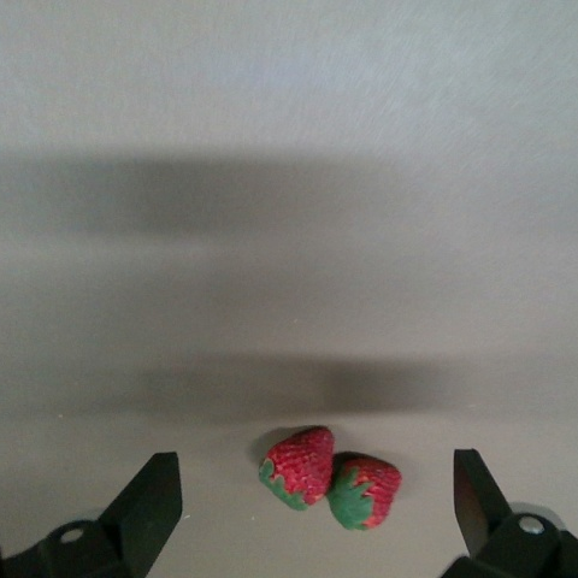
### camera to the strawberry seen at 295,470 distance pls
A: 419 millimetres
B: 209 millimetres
B

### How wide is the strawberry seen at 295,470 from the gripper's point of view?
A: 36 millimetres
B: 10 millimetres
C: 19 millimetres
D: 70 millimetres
A

